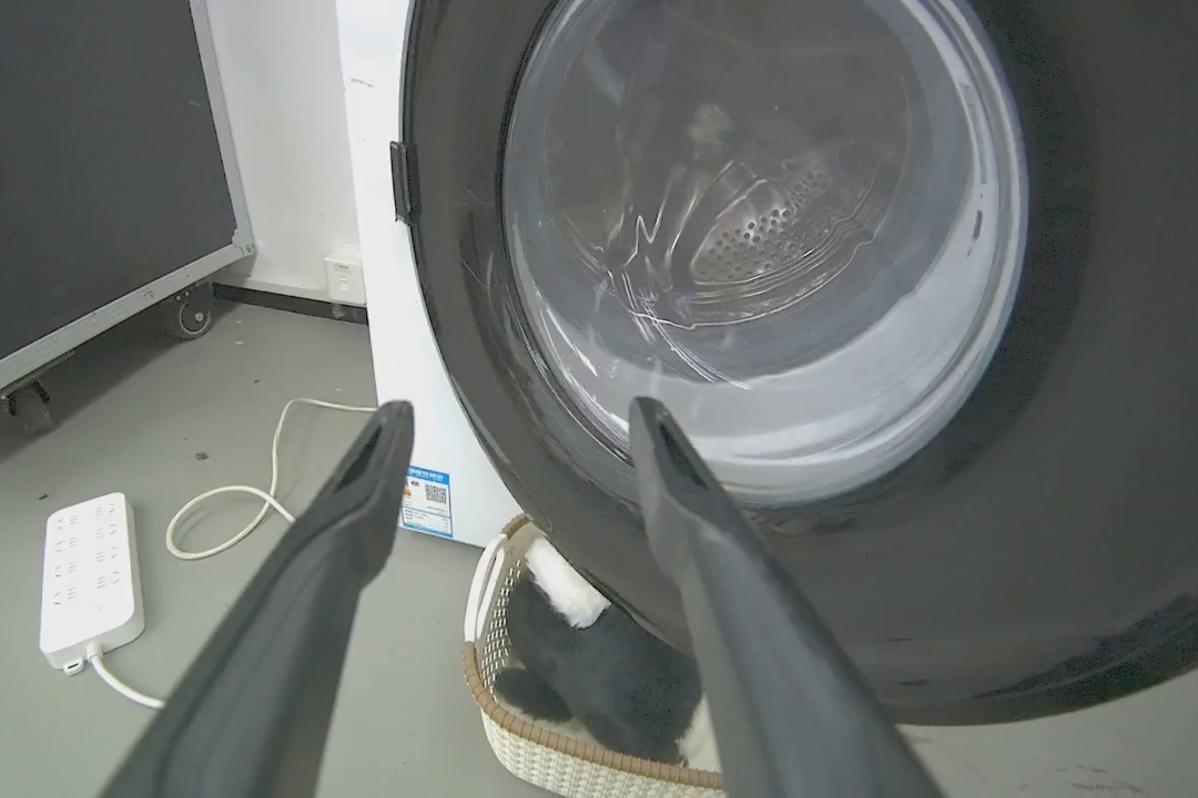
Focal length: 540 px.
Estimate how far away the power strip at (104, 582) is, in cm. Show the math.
Real size ~ 10.9 cm
Opposite edges: (42, 588), (138, 579)
Size in the image = sqrt((138 - 42)**2 + (588 - 579)**2) = 96 px
Depth = focal length * real size / size in the image = 540 * 10.9 / 96 = 61.3 cm
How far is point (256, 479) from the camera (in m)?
0.805
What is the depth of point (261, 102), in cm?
102.1
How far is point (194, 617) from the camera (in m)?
0.609
